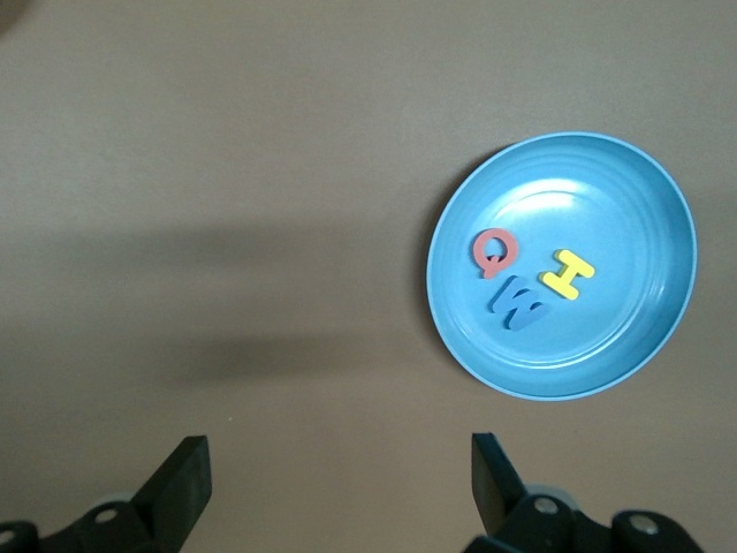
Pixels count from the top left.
Input: Distance of the surface at <203, 386> from camera < 760 mm? Write 1 for yes and 0 for no.
Output: 1
Input: Estimate how far the surface at <220, 233> lies from the surface at <134, 408> in the physical scene.
Output: 162 mm
Input: Which is further into the scene, the surface at <504, 532> or the surface at <138, 220>?
Output: the surface at <138, 220>
Input: What's the straight distance from the surface at <644, 183> over to the surface at <203, 386>?
Output: 368 mm
Input: What depth does the camera see the surface at <220, 233> at?
Output: 333 mm
